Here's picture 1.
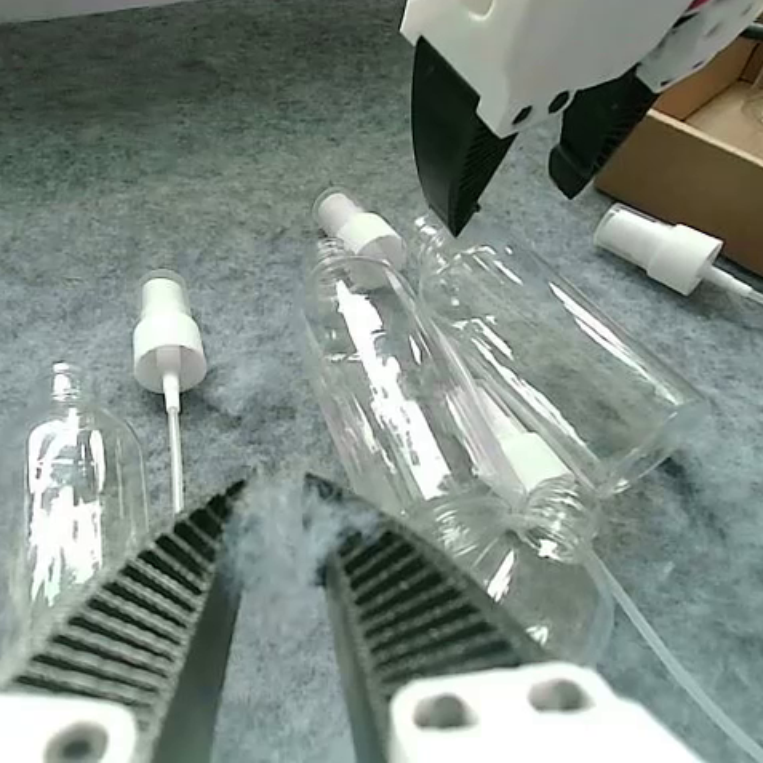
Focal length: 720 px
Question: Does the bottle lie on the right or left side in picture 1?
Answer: Right.

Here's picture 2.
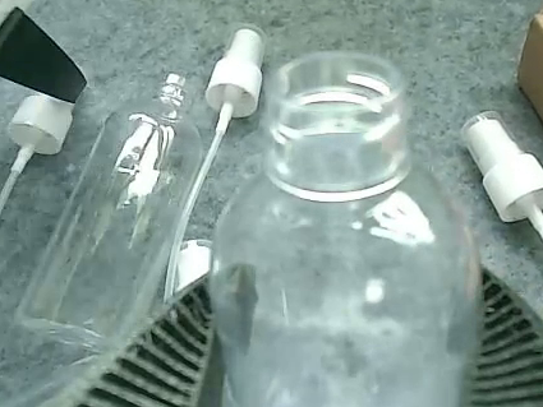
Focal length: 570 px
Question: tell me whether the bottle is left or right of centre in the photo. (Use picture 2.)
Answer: Left.

